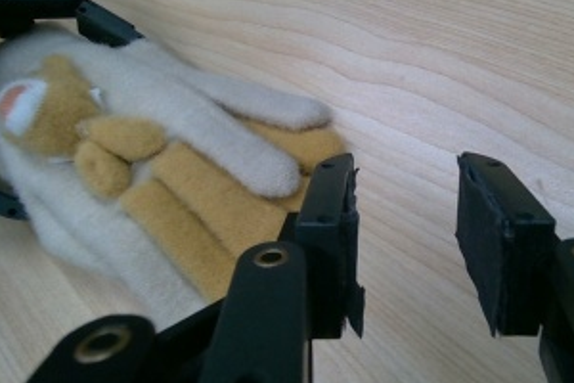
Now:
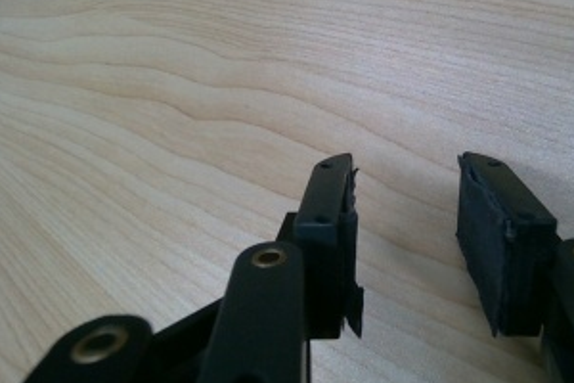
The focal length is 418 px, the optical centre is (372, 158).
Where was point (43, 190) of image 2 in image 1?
hidden
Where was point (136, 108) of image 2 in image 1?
[291, 63]
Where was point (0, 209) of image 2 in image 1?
hidden
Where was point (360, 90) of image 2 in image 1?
[502, 79]
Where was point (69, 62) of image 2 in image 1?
[220, 17]
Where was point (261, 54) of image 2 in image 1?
[413, 40]
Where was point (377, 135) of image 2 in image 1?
[517, 112]
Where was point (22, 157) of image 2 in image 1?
hidden
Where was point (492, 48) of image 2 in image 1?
out of view
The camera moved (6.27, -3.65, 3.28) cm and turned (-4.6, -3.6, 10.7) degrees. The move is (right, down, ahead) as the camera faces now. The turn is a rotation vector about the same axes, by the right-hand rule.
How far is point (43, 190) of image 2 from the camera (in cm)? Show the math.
In image 1: hidden, so can't triangulate
Estimated depth ~ 17.9 cm
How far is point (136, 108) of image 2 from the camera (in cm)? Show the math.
In image 1: (291, 63)
Lens distortion: small
Without the rotation = (291, 63) rotated by (4.6, 3.6, -10.7) degrees = (297, 43)
Shift in x = 297 - 136 = 161 px
Pixels from centre = 297 - 372 = -75 px
Depth = (focal length * move right - pixels from centre * move ahead) / shift = (418 * 6.27 - (-75) * 3.28) / 161 = (2620.86 - (-246)) / 161 = 2866.86 / 161 = 17.8 cm
